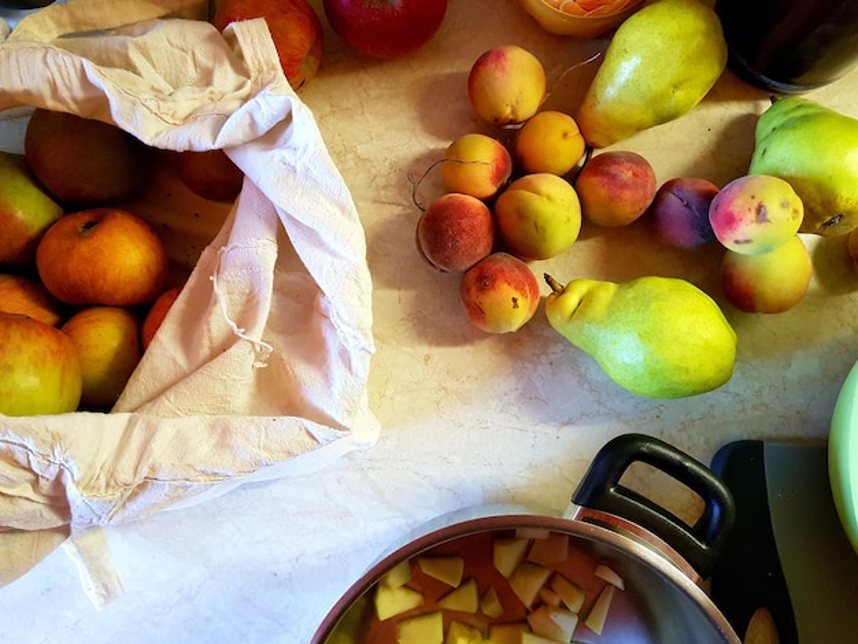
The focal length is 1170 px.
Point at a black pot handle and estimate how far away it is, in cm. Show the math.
Location: (650, 511)
Edge pixels: (594, 458), (727, 536)
Apparent size = sqrt((727 - 594)^2 + (536 - 458)^2) = 154 px
Real size: about 8.0 cm
Depth = focal length * real size / apparent size = 1170 * 8.0 / 154 = 60.8 cm
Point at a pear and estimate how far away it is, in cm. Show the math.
Location: (647, 333)
Edge pixels: (547, 299), (735, 362)
Apparent size = sqrt((735 - 547)^2 + (362 - 299)^2) = 198 px
Real size: about 10.9 cm
Depth = focal length * real size / apparent size = 1170 * 10.9 / 198 = 64.4 cm
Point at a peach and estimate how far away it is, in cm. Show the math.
Location: (755, 214)
Edge pixels: (710, 222), (803, 206)
Apparent size = sqrt((803 - 710)^2 + (222 - 206)^2) = 94 px
Real size: about 5.1 cm
Depth = focal length * real size / apparent size = 1170 * 5.1 / 94 = 63.5 cm
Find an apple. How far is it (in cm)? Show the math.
Location: (103, 259)
Edge pixels: (36, 254), (169, 265)
Apparent size = sqrt((169 - 36)^2 + (265 - 254)^2) = 133 px
Real size: about 7.1 cm
Depth = focal length * real size / apparent size = 1170 * 7.1 / 133 = 62.5 cm
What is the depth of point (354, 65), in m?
0.71
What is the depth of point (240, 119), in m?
0.60
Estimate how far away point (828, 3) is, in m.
0.62
